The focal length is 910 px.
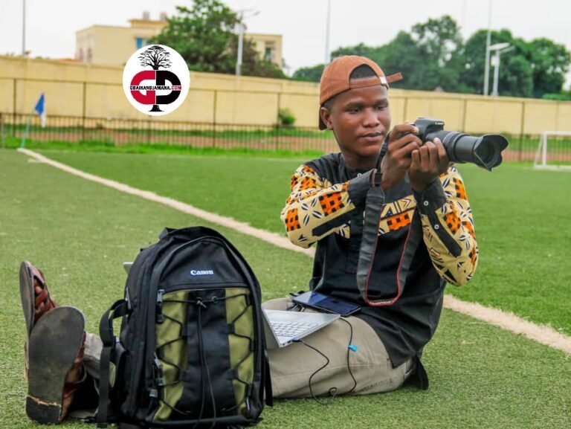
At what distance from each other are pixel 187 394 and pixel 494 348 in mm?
2016

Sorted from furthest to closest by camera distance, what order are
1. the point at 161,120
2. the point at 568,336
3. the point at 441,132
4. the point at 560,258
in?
the point at 161,120
the point at 560,258
the point at 568,336
the point at 441,132

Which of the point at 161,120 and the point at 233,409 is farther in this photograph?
the point at 161,120

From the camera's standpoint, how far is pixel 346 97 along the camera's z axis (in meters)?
3.44

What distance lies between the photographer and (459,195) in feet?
11.0

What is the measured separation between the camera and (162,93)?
70.1ft

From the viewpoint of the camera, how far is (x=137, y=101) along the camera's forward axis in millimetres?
26422

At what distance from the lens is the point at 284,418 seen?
10.3ft

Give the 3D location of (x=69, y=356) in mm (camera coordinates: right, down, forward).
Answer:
(-710, 467, 2975)

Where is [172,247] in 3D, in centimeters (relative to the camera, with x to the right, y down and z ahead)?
(-37, 11, 298)

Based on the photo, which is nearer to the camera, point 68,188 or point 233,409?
point 233,409

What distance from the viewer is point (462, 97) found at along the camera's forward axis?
49.6 meters

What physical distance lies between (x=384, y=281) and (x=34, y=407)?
134 cm

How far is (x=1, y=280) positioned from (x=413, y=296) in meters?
3.27

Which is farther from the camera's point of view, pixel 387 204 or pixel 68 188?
pixel 68 188

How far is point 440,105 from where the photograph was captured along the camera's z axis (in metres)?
49.1

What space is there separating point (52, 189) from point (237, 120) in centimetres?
3293

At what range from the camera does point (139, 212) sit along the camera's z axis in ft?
34.3

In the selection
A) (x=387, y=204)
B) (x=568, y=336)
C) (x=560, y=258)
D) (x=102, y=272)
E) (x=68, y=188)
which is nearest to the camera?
(x=387, y=204)

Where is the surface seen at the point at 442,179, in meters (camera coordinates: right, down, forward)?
(0.58, -0.13, 3.34)

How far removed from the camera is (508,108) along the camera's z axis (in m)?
51.0

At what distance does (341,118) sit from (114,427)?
140cm

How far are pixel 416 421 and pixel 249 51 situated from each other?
63.1 metres
